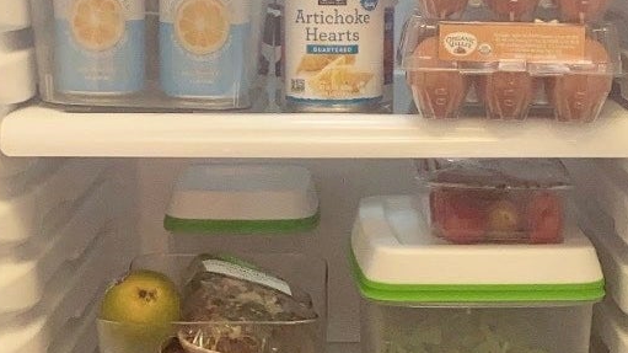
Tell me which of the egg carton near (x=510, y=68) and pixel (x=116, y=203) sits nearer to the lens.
egg carton near (x=510, y=68)
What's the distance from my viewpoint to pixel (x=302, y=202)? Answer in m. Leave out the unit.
1.33
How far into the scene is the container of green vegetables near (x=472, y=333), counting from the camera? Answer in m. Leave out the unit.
1.21
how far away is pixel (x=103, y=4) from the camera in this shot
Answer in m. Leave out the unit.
1.21
